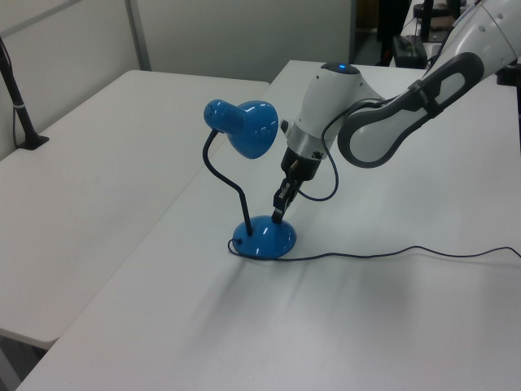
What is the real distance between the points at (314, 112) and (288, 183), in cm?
16.1
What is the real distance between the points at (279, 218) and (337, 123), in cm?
25.4
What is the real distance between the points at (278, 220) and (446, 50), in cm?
47.1
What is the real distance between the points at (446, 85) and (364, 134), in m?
0.15
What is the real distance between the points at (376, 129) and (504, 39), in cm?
23.8
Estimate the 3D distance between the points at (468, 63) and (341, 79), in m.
0.21
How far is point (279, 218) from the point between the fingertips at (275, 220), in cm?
1.7
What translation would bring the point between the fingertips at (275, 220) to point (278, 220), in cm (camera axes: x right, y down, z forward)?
0.5, -0.1, -1.7
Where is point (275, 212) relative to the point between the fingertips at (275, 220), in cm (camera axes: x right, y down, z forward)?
-0.1, -1.9, -2.4
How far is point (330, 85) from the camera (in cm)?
88.3
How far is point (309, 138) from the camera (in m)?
0.93
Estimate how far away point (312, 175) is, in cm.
99.3
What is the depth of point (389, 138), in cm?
82.4
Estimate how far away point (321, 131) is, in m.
0.93
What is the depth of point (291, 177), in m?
0.99
